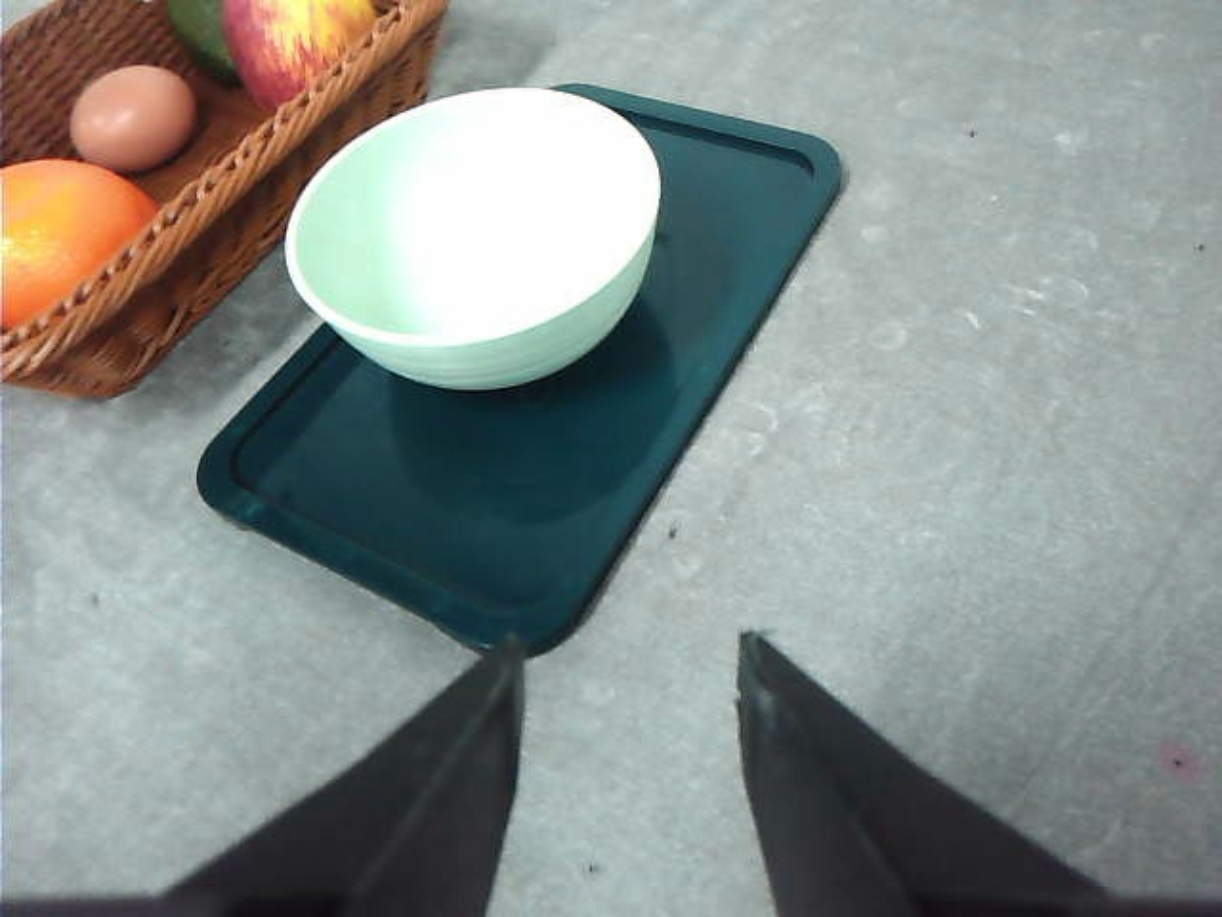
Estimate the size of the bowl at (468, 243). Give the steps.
Physical span ≈ 12.8 cm
Opposite edges: (287, 238), (652, 238)
Span in the image = 652 - 287 = 365 px
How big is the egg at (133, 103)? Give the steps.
Physical span ≈ 4.9 cm
Opposite edges: (133, 65), (133, 170)
Span in the image = 170 - 65 = 105 px
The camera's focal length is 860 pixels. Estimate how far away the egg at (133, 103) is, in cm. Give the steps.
Depth = focal length * physical span / span in the image = 860 * 4.9 / 105 = 40.1 cm
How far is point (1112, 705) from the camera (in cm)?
24.9
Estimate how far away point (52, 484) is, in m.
0.338
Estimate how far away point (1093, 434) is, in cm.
29.8
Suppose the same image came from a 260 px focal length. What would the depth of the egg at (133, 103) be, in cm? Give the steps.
Depth = focal length * physical span / span in the image = 260 * 4.9 / 105 = 12.1 cm
